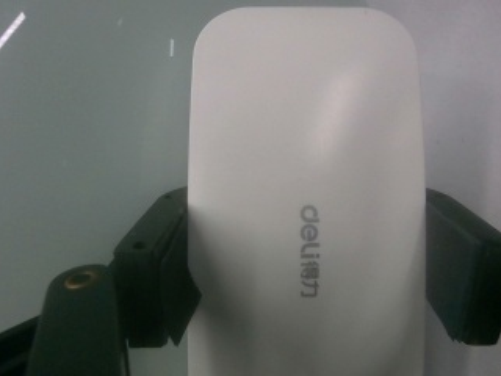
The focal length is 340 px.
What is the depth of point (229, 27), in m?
0.092
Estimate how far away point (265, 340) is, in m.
0.084
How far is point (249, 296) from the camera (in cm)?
8.5
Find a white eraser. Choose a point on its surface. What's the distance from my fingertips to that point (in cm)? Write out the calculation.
Where the fingertips would meet: pixel (296, 210), depth ≈ 11.4 cm
White eraser: pixel (306, 199), depth ≈ 8.4 cm
Forward = object depth - fingertip depth = 8.4 - 11.4 = -3.0 cm
Right of the fingertips ≈ 0.0 cm
Down from the fingertips ≈ -0.5 cm
Straight-line distance = √(forward² + right² + down²) = √((-3.0)² + 0.0² + (-0.5)²) = 3.0 cm
